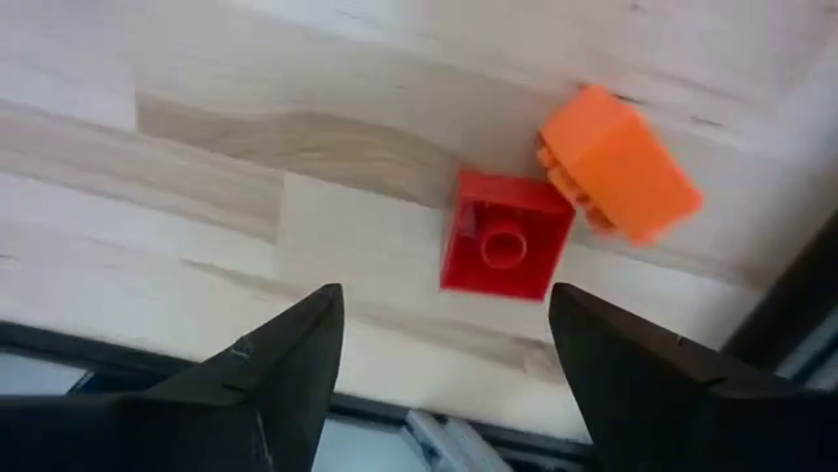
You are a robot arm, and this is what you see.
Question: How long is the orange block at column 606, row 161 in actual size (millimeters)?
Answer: 42mm

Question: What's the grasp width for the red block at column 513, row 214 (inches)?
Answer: 1.3in

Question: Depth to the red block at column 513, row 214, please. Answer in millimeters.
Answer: 121mm

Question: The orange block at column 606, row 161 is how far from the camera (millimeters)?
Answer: 101mm

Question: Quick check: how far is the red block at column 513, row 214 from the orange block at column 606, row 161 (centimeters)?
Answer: 2.9cm

